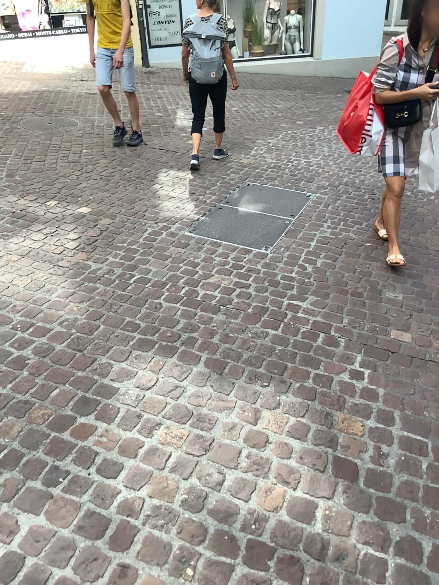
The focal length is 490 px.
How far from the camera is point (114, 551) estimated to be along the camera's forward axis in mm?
1450

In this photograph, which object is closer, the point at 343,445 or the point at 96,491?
the point at 96,491

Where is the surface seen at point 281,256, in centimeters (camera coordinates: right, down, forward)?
(41, -20, 321)

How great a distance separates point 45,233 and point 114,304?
1043 mm

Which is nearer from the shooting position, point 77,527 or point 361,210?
point 77,527

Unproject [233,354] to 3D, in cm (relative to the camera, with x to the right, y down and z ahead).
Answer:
(7, 32, 229)

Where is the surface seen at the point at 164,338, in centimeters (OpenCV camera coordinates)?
(-26, 25, 236)

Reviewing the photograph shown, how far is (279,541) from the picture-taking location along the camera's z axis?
4.92ft

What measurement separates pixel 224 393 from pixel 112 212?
2.07m

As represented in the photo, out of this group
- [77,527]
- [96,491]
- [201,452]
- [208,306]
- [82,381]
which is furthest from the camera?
[208,306]

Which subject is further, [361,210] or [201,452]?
[361,210]

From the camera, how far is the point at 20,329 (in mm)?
2361

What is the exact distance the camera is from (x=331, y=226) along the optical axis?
3666 millimetres

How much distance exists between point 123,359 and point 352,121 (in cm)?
205

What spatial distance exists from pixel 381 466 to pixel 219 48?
3804mm

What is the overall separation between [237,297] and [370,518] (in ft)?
4.57

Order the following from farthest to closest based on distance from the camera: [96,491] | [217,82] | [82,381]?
[217,82] → [82,381] → [96,491]

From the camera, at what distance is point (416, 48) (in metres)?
2.78

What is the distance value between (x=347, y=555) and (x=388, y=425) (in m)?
0.60

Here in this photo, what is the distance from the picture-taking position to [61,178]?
13.9 ft

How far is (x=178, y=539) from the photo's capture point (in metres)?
1.49

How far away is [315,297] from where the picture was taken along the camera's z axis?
2768 millimetres

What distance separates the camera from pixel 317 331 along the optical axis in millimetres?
2477
